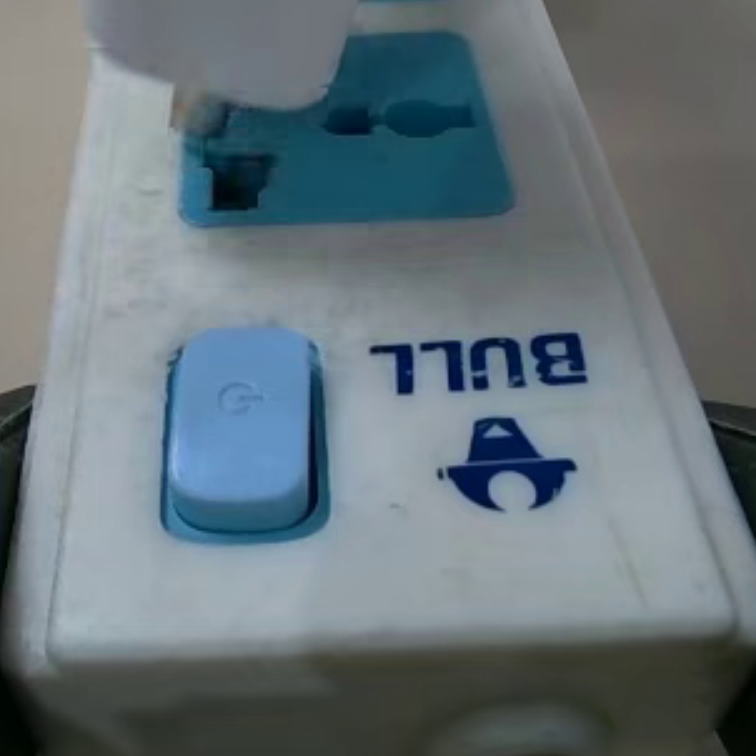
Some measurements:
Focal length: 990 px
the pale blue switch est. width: 0.5 in
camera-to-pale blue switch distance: 2.9 in
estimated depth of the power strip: 2.9 in
